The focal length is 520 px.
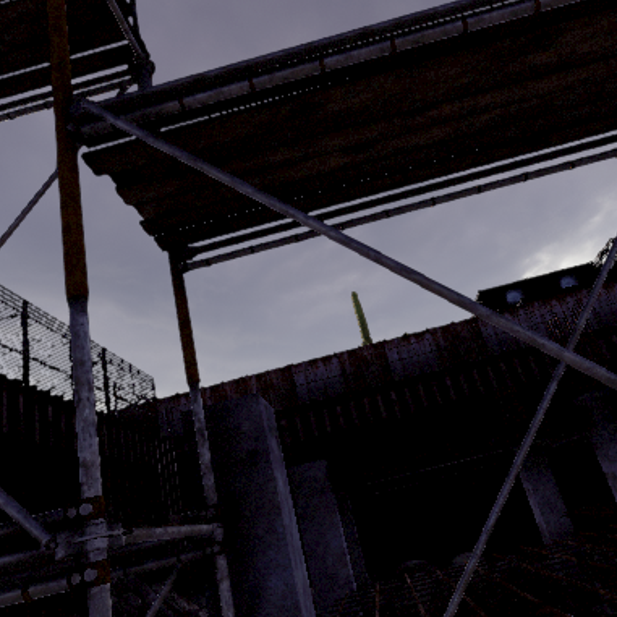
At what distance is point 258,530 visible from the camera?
3.49 metres

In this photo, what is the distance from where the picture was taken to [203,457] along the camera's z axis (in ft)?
11.1

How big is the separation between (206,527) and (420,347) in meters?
19.1

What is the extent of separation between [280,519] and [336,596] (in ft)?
16.8

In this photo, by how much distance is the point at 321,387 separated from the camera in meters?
21.3

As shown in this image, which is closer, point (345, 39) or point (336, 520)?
point (345, 39)

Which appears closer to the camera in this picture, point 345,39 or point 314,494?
point 345,39

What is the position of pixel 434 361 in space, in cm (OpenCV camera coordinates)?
(516, 221, 2108)

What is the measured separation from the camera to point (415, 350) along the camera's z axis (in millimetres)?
21351

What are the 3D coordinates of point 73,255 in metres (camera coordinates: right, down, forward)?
(-1.03, -0.23, 2.28)

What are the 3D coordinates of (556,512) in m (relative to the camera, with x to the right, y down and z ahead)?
(5.90, 4.88, 12.15)

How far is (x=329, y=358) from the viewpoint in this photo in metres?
21.7

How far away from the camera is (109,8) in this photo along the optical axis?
4.28 m

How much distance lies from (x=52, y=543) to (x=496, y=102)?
3.34 m

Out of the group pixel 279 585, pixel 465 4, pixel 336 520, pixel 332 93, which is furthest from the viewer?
pixel 336 520

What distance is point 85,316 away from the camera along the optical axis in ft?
7.19

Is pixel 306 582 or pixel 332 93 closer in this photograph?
pixel 332 93

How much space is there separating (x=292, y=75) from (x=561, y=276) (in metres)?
27.8

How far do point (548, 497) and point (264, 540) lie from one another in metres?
11.1

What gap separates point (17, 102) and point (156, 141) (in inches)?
129

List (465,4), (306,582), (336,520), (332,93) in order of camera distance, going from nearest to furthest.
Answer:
(465,4), (332,93), (306,582), (336,520)

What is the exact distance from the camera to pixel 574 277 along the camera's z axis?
2683cm

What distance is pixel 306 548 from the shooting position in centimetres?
797
